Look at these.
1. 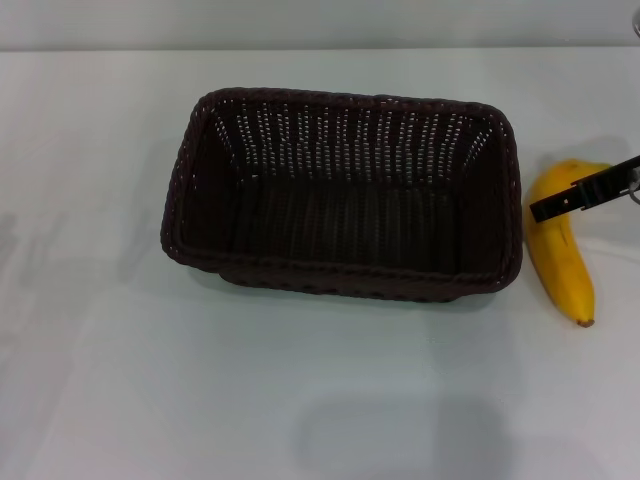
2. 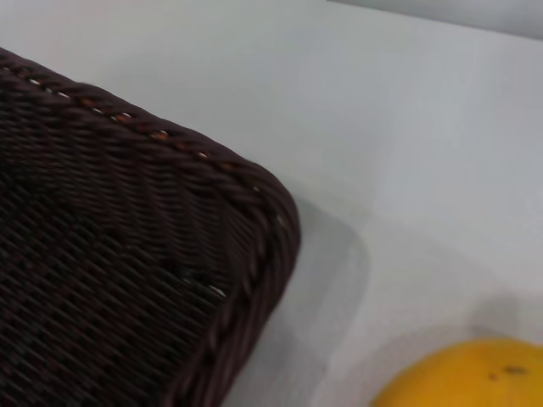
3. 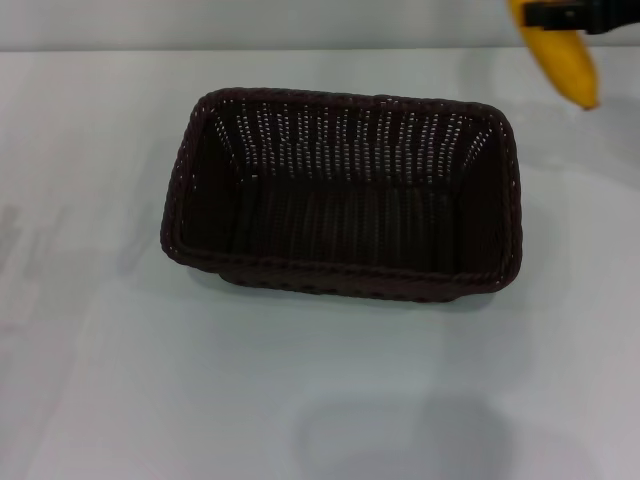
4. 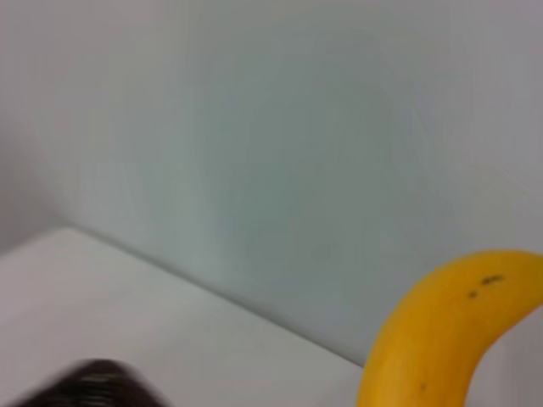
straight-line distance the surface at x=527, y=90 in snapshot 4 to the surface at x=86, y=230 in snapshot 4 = 0.58 m
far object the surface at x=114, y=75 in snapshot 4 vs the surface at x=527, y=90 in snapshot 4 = the surface at x=114, y=75 in snapshot 4
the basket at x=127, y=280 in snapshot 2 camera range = 0.29 m
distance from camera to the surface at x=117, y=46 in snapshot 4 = 0.44 m
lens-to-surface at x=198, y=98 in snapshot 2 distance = 0.36 m
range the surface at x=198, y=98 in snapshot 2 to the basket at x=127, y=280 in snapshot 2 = 0.14 m
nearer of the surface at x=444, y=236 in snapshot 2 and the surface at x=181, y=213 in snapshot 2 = the surface at x=181, y=213 in snapshot 2
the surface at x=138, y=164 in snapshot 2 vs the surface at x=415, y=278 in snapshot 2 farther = the surface at x=415, y=278 in snapshot 2
